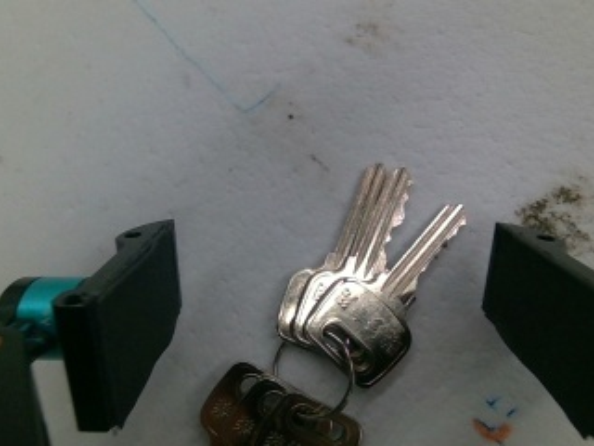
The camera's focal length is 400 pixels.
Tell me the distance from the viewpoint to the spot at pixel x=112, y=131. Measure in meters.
0.115 metres
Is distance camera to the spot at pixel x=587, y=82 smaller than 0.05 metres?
Nope
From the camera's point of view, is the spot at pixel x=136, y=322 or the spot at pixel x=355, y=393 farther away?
The spot at pixel x=355, y=393
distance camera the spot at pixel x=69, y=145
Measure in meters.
0.115 metres
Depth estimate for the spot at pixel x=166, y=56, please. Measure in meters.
0.118 metres
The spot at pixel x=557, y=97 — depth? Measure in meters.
0.112 metres
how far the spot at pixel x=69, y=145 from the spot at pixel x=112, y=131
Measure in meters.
0.013 metres
